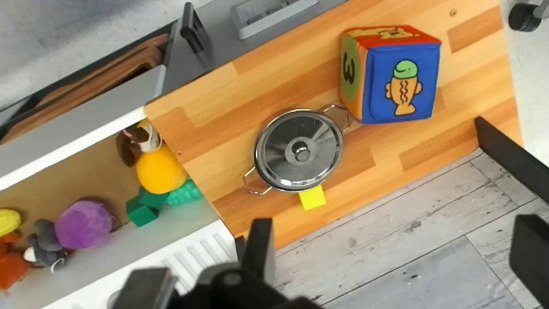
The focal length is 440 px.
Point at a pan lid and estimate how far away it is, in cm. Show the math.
Pixel: (298, 151)
Endpoints: (266, 182), (329, 119)
Span in pixels = √((329 − 266)² + (182 − 119)²) = 89 px
Real span ≈ 10.5 cm
Distance = focal length × real span ÷ span in pixels = 440 × 10.5 ÷ 89 = 51.9 cm
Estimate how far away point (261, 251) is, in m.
0.129
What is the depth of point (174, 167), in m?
0.550
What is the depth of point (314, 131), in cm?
49.2
